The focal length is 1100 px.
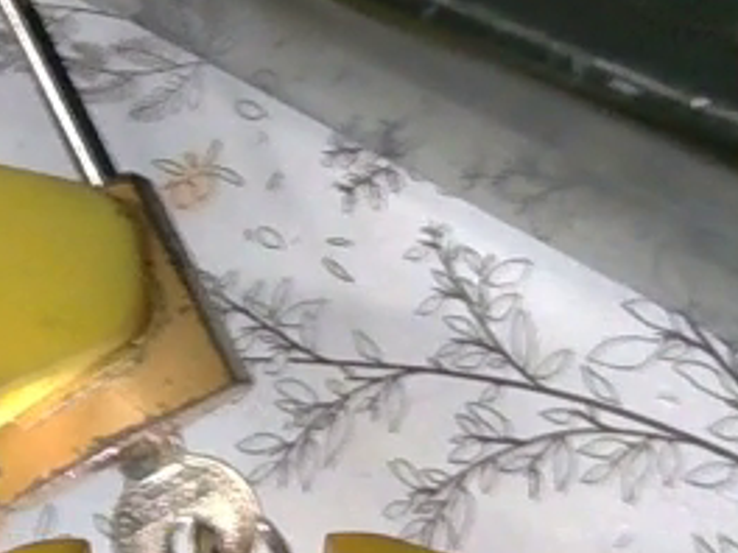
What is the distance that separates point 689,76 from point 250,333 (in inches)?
4.66

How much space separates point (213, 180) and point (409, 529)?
6.7cm

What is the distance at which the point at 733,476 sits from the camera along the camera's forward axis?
0.466 feet

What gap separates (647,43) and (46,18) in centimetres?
17.3

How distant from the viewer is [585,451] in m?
0.150

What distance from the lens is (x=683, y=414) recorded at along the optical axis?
146 millimetres

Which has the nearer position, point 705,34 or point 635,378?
point 705,34

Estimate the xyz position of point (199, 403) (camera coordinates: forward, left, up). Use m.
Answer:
(0.111, 0.017, -0.013)

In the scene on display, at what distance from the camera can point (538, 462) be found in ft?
0.501

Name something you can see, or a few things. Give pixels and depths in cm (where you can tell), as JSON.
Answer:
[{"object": "small brass padlock", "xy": [174, 344], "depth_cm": 11.0}, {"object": "key", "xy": [188, 518]}]

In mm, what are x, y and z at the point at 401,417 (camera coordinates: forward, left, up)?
(162, -4, -20)

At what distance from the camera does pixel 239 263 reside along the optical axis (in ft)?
0.592

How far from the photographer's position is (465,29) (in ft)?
0.244

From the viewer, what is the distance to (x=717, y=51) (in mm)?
66

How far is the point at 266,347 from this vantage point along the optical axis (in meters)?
0.175

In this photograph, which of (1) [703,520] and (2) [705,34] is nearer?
(2) [705,34]

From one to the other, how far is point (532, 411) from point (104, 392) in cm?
6.6
